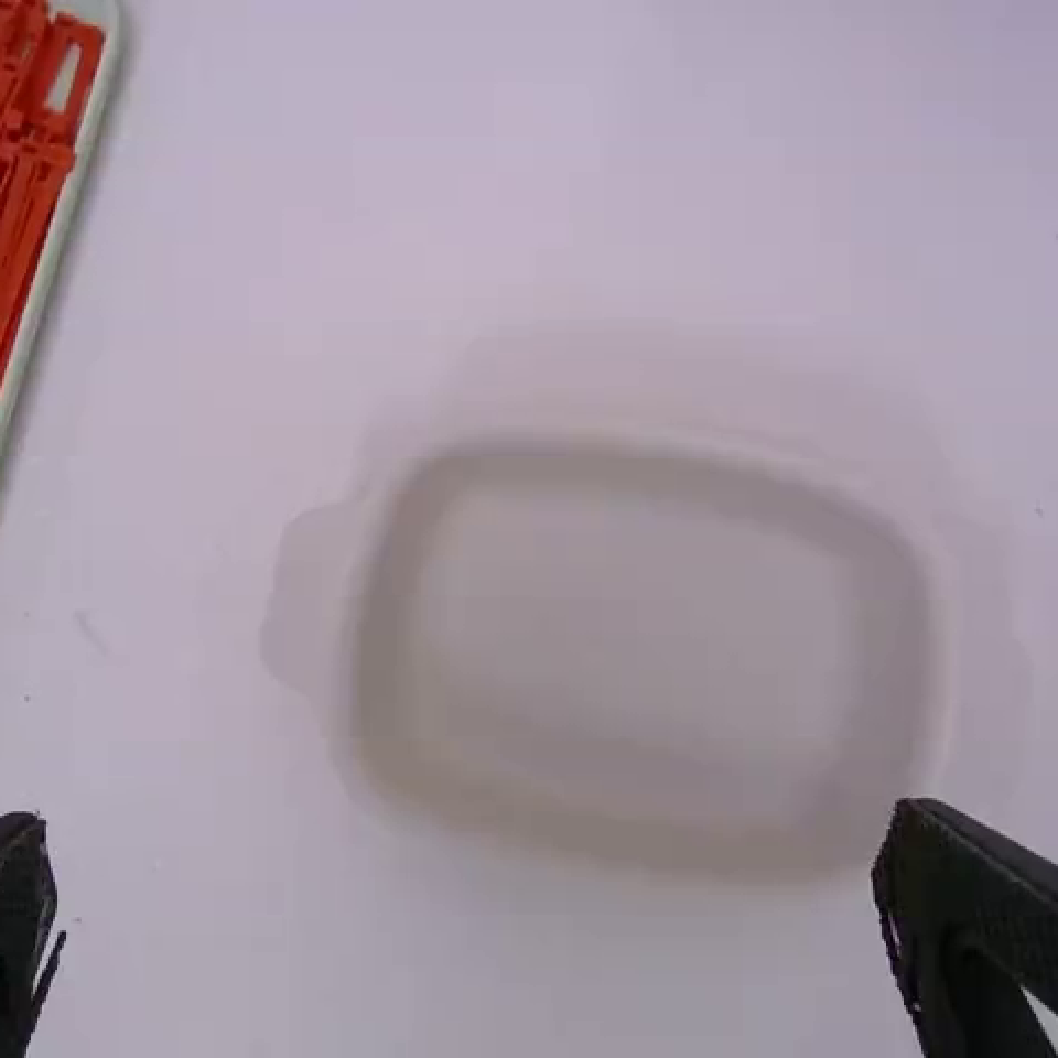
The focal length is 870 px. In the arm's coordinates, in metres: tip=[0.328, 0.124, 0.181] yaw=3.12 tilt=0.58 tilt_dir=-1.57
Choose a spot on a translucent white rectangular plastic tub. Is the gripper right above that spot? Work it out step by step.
Translucent white rectangular plastic tub: pixel (640, 640)
Where the gripper would land: (485, 714)
Error right in the image ≈ 0.055 m
Error up in the image ≈ 0.026 m
Image right, in the arm's axes = (cos(yaw), sin(yaw)) = (cos(3.12), sin(3.12)) = (-1.000, 0.022)
Image up, in the arm's axes = (-sin(yaw), cos(yaw)) = (-0.022, -1.000)
Move = error right × image right + error up × image up = 0.055 × (-1.000, 0.022) + 0.026 × (-0.022, -1.000) = (-0.056, -0.025) m
New position = tip + move = (0.328, 0.124) + (-0.056, -0.025) = (0.272, 0.099) m
Distance to move = √((-0.056)² + (-0.025)²) = 0.061 m
Lined up (within 0.02 m)? 0.061 ≥ 0.02, so no
